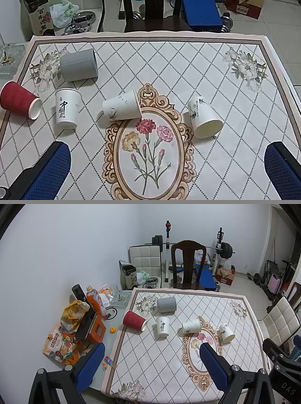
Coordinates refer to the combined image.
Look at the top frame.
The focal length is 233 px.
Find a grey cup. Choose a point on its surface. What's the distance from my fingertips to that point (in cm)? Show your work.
Where the fingertips would meet: at (169, 141), depth ≈ 12.9 cm
Grey cup: at (79, 66), depth ≈ 61.2 cm
Forward = object depth − fingertip depth = 61.2 − 12.9 = 48.3 cm
Right of the fingertips ≈ -24.4 cm
Down from the fingertips ≈ -6.6 cm
Straight-line distance = √(forward² + right² + down²) = √(48.3² + (-24.4)² + (-6.6)²) = 54.5 cm
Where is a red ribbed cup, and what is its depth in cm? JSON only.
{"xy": [19, 100], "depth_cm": 52.1}
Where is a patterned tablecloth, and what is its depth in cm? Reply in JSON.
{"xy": [207, 197], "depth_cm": 46.5}
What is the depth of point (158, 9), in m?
1.39
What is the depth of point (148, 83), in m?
0.67
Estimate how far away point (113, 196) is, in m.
0.46
